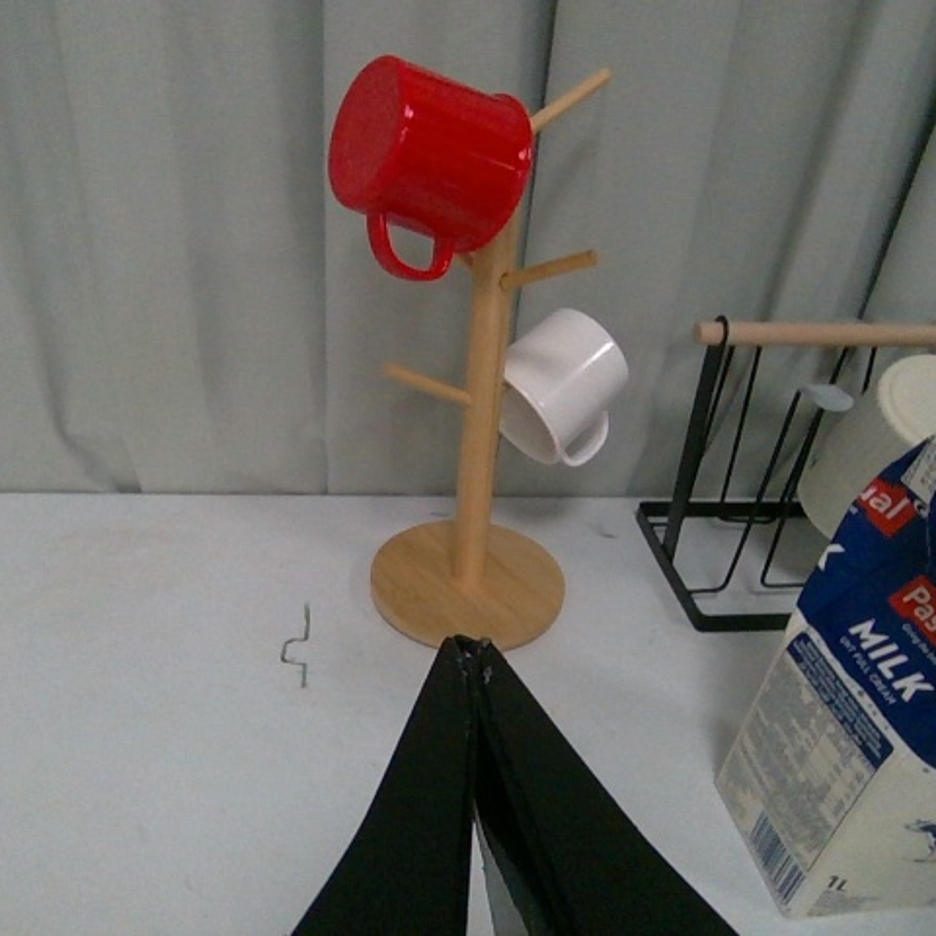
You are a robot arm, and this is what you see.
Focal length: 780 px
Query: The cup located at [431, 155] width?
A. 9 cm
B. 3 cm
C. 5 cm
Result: A.
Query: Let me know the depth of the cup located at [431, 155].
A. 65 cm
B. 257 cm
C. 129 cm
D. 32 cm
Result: D.
